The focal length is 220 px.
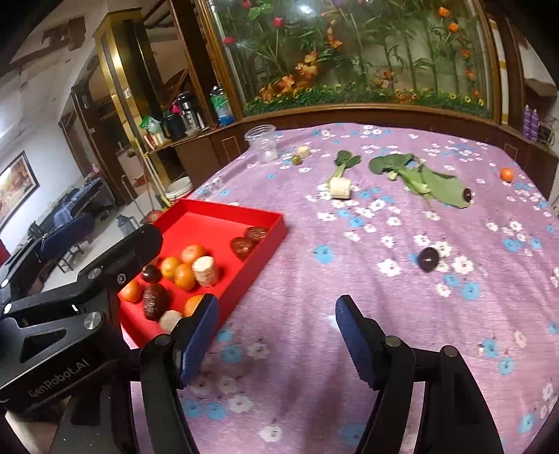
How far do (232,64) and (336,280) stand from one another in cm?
160.9

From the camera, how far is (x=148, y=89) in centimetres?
145.1

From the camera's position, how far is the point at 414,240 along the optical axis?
0.754 feet

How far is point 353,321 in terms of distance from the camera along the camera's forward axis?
3.45 inches

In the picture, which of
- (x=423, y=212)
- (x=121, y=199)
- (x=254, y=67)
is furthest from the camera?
(x=121, y=199)

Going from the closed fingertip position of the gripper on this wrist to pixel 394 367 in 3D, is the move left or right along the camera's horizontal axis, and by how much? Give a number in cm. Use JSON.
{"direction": "right", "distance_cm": 4.0}

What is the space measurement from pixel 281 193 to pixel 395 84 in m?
1.198

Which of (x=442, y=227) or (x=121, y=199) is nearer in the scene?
(x=442, y=227)

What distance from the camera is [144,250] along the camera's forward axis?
0.303 feet

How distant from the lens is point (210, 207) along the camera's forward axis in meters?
0.354

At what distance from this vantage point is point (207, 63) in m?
1.194

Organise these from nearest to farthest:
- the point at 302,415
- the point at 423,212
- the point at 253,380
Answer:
the point at 302,415 < the point at 253,380 < the point at 423,212

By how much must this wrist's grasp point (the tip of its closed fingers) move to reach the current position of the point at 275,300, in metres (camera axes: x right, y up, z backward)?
(-0.002, -0.028, -0.094)

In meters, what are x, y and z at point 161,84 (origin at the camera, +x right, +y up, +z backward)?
(-1.186, 1.621, -1.537)

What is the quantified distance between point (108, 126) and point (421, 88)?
452.5 cm

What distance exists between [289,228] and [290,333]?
0.155m

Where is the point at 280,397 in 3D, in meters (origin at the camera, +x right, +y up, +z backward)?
(0.003, -0.133, -0.146)

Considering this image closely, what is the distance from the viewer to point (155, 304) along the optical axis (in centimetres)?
22.4

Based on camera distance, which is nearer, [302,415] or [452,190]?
[302,415]

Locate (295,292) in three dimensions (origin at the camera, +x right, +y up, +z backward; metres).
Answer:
(0.021, -0.056, -0.225)

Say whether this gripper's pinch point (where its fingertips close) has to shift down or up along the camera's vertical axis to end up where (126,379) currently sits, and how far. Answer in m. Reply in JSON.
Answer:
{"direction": "down", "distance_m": 0.018}

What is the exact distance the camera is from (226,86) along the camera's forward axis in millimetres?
1186

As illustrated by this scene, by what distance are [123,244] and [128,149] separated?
16.902 feet

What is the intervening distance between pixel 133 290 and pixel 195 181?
1.686 meters

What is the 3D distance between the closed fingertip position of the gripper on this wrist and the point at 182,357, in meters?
0.073

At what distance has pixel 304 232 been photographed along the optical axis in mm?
291

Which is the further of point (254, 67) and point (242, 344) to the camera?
point (254, 67)
